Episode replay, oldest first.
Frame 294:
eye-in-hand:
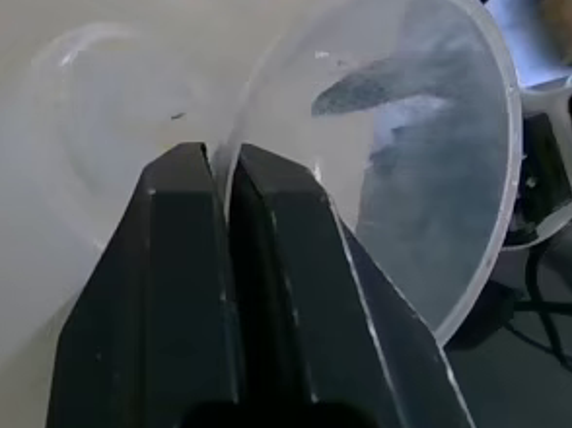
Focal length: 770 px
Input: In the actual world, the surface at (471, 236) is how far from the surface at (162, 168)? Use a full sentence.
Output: Between the surface at (471, 236) and the surface at (162, 168), the distance is 7.7 centimeters.
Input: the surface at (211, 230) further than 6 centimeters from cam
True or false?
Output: True
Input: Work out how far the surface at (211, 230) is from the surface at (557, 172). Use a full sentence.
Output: Going straight from the surface at (211, 230) to the surface at (557, 172) covers 24.8 centimeters.
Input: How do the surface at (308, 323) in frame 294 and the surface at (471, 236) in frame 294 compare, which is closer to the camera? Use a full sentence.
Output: Of the surface at (308, 323) in frame 294 and the surface at (471, 236) in frame 294, the shallower in depth is the surface at (308, 323) in frame 294.
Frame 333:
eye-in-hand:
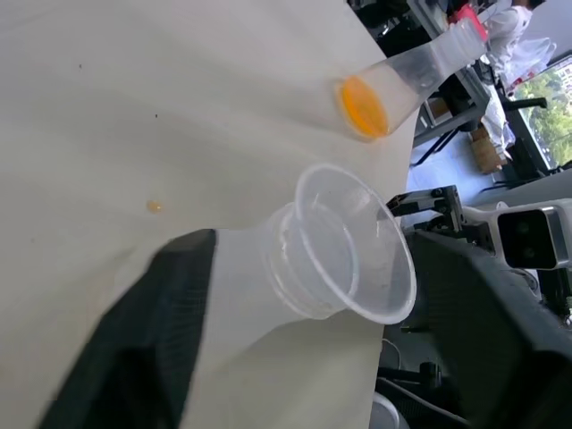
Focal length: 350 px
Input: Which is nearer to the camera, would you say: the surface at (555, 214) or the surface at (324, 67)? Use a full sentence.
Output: The surface at (555, 214) and the surface at (324, 67) differ in depth, and the closer of them is the surface at (555, 214).
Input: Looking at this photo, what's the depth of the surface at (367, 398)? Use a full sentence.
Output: Relative to the camera, the surface at (367, 398) sits at a depth of 29.6 centimeters.
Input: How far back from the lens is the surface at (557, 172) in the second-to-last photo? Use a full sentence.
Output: The distance from the camera to the surface at (557, 172) in the second-to-last photo is 29.7 centimeters.
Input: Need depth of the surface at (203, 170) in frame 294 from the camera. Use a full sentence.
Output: Seen from the camera, the surface at (203, 170) in frame 294 lies at a depth of 8.5 centimeters.
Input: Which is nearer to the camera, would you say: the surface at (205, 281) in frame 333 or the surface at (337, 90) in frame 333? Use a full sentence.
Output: Of the surface at (205, 281) in frame 333 and the surface at (337, 90) in frame 333, the one in front from the camera's view is the surface at (205, 281) in frame 333.
